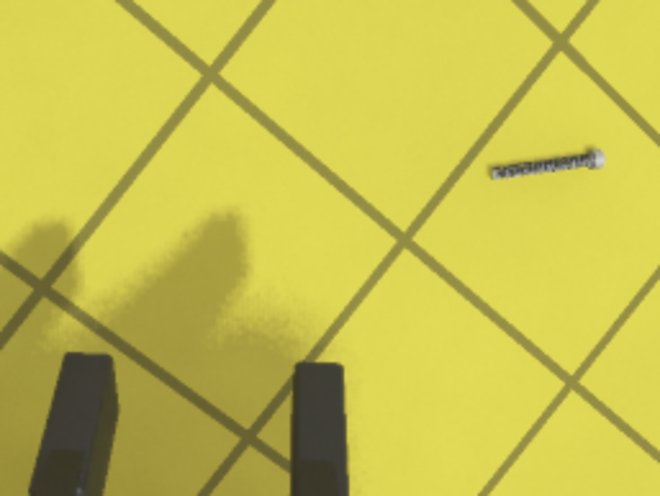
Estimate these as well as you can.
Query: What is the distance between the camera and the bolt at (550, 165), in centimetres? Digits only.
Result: 21
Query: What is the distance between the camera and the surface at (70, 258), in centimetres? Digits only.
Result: 19
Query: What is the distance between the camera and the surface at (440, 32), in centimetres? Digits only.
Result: 21
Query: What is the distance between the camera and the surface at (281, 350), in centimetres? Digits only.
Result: 21
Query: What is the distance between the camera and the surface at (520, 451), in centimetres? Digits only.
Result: 23
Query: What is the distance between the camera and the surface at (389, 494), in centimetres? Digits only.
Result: 22
